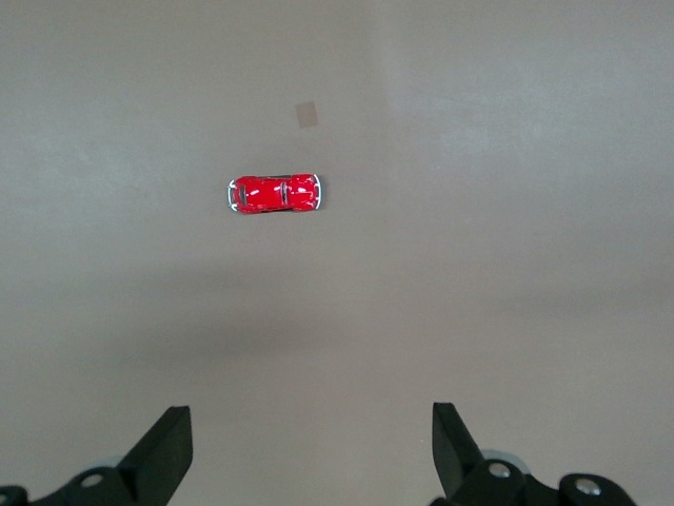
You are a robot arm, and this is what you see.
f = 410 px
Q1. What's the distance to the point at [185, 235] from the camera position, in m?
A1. 0.540

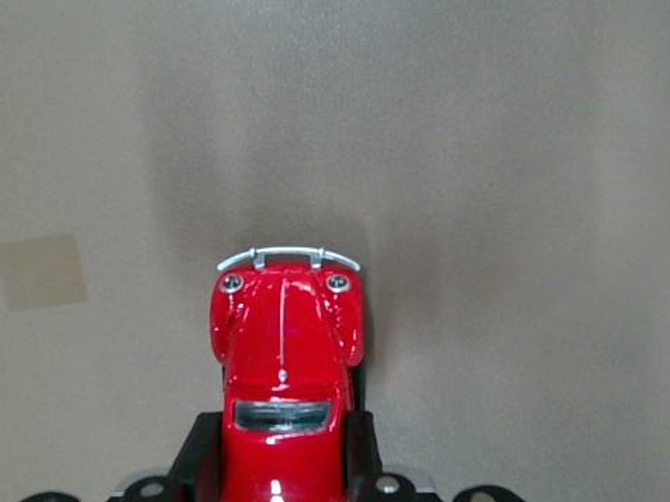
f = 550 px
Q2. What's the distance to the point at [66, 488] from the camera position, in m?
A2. 0.190

